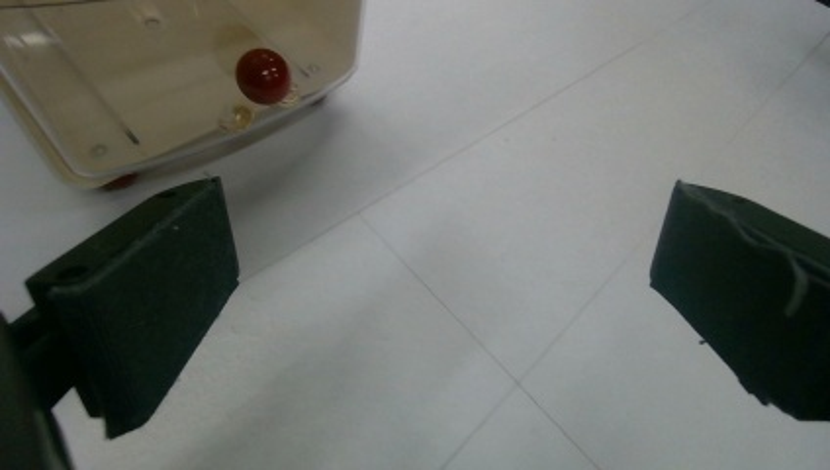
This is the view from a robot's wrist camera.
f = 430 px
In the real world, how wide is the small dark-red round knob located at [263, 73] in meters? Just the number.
0.017
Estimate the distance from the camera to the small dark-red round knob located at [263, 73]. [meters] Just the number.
0.134
